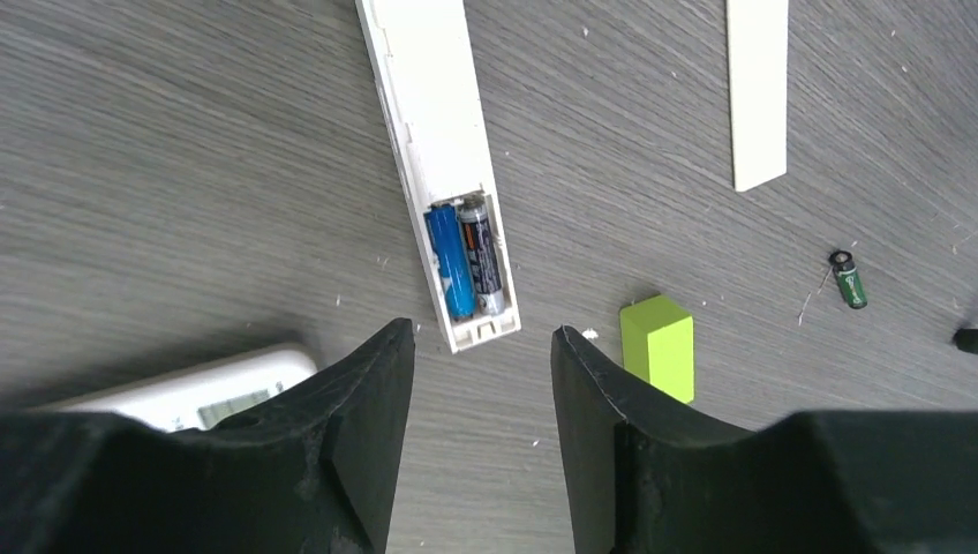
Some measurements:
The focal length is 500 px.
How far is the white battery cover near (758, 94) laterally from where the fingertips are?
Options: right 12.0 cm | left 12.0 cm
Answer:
right 12.0 cm
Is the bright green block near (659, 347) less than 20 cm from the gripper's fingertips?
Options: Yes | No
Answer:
Yes
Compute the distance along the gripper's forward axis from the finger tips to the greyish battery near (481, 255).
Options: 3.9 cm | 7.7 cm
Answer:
3.9 cm
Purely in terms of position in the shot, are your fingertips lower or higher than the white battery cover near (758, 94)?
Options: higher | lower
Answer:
lower
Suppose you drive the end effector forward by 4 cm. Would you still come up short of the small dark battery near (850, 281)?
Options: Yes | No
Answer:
Yes
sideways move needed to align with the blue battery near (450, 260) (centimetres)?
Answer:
left 1.2 cm
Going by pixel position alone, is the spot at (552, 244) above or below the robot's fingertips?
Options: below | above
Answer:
above
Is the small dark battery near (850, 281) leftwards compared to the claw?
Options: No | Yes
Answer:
No
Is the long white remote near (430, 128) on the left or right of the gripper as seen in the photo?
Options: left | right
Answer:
left
